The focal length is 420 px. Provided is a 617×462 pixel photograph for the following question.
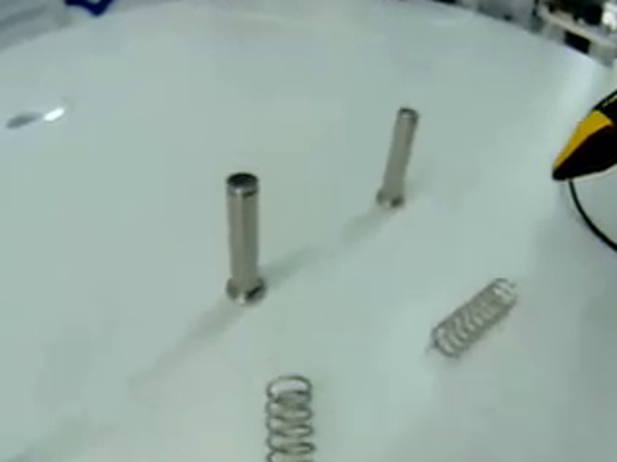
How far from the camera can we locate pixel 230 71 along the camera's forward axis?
428mm

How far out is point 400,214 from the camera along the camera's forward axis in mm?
237

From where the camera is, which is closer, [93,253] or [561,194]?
[93,253]

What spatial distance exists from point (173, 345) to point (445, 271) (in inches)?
5.32

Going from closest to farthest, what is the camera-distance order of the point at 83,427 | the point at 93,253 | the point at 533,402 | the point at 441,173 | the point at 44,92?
the point at 83,427 → the point at 533,402 → the point at 93,253 → the point at 441,173 → the point at 44,92

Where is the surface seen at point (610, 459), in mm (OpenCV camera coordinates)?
(131, 90, 122)

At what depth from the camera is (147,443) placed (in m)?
0.121

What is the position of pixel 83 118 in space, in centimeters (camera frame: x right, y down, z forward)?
(-19.8, -10.7, 32.5)

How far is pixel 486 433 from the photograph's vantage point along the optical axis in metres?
0.134

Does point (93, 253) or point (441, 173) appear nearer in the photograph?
point (93, 253)

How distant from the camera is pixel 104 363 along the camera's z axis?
14.4 cm

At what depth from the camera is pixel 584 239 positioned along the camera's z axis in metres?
0.242

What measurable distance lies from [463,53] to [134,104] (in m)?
0.550

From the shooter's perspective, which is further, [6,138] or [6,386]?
[6,138]

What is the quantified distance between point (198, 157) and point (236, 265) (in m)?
0.132

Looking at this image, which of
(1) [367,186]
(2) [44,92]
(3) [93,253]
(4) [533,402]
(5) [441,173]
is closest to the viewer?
(4) [533,402]

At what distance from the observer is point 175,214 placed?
222 mm

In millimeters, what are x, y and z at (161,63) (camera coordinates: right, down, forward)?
(-172, -208, 454)

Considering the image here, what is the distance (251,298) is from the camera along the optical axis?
7.00 inches

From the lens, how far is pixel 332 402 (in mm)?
142

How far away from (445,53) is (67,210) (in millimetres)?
601

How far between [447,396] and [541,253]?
0.127 metres

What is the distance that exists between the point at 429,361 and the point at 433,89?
363 millimetres
